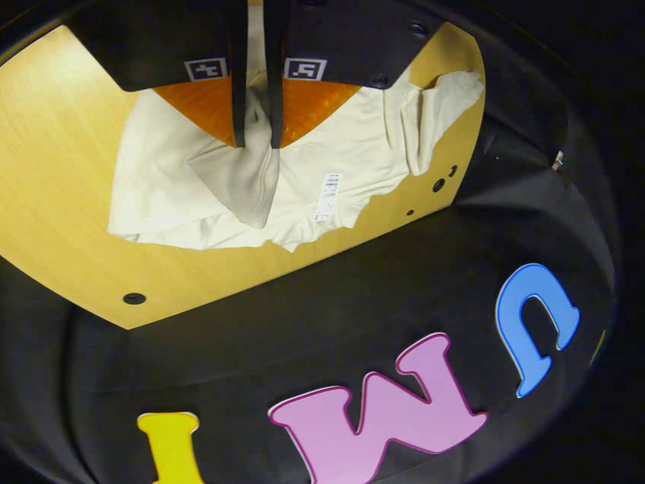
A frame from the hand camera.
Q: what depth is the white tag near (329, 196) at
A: 0.445 metres
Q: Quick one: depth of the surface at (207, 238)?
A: 0.366 metres
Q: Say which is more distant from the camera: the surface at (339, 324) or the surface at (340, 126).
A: the surface at (339, 324)
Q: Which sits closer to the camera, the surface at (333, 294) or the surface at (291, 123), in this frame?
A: the surface at (291, 123)
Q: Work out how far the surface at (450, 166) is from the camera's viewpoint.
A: 0.584 metres
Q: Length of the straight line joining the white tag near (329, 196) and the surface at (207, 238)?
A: 0.236 metres
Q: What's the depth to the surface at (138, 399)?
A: 0.332 metres
